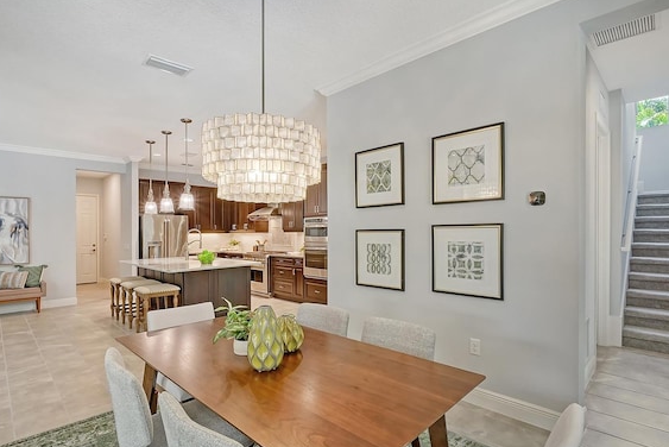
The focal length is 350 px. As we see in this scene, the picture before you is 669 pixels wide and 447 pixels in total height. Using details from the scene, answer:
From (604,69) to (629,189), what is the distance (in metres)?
2.41

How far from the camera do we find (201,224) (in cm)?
833

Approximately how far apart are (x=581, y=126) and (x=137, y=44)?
3204 mm

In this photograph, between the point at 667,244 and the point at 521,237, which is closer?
the point at 521,237

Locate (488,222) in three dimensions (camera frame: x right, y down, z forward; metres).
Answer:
(1.10, 0.00, 2.53)

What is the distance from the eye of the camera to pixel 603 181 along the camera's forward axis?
11.9ft

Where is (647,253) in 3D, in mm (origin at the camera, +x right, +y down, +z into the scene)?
(4118, 403, 4683)

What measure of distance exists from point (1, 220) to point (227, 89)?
4.81 metres

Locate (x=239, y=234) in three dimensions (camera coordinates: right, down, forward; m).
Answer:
(-2.45, 0.30, 9.05)

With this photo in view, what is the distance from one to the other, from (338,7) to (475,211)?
1694 mm

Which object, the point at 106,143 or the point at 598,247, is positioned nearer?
the point at 598,247

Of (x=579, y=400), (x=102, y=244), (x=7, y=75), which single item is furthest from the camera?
(x=102, y=244)

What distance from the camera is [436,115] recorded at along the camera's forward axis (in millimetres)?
2836

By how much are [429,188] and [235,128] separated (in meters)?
1.63

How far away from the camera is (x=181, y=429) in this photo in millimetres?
966

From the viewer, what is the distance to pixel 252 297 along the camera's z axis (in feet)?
23.2

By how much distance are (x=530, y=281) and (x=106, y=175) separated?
928 centimetres

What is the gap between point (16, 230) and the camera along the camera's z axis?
570cm

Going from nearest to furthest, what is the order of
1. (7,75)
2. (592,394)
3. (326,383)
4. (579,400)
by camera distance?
(326,383) < (579,400) < (592,394) < (7,75)

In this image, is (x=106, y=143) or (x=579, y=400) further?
(x=106, y=143)

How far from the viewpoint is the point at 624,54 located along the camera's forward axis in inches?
115

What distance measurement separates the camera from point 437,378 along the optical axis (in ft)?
4.93

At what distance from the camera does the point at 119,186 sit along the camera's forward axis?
7400 mm
